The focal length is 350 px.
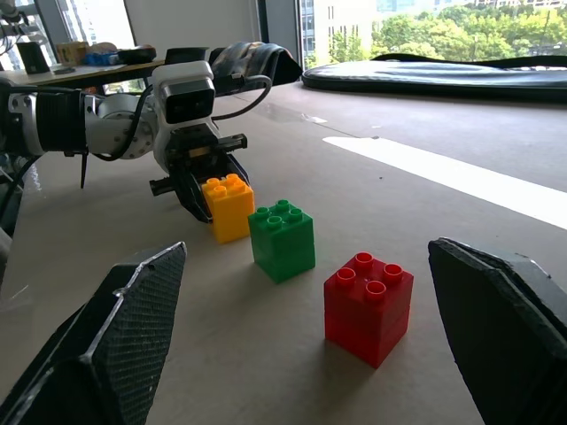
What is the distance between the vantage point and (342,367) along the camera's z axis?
170 millimetres

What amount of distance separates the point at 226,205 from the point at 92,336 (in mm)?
203

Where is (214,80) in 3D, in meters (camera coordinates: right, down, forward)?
(-0.055, -0.116, 0.303)

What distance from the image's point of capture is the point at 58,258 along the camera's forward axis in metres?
0.277

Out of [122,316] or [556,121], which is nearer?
[122,316]

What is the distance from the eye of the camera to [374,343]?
161 mm

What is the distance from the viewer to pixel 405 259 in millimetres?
235

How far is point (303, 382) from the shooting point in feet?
0.538

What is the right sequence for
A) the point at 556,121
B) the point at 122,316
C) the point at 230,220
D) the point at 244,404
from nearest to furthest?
the point at 122,316 < the point at 244,404 < the point at 230,220 < the point at 556,121

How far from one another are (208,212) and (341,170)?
0.537 feet

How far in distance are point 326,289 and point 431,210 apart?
159mm

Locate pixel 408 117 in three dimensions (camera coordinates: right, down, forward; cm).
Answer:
(19.9, -14.4, 52.4)

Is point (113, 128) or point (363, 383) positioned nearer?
point (363, 383)

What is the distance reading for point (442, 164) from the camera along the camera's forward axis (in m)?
0.362

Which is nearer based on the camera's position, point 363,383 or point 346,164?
point 363,383

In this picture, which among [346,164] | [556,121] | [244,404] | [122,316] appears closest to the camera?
[122,316]

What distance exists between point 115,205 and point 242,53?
2.807 feet

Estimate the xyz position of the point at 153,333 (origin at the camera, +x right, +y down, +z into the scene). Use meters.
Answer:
(-0.028, 0.027, 0.078)

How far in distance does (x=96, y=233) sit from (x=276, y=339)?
204 millimetres

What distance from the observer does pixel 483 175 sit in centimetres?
33.0

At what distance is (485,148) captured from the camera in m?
0.389

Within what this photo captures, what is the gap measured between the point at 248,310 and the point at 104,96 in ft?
0.950

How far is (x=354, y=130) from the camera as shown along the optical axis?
1.608 feet
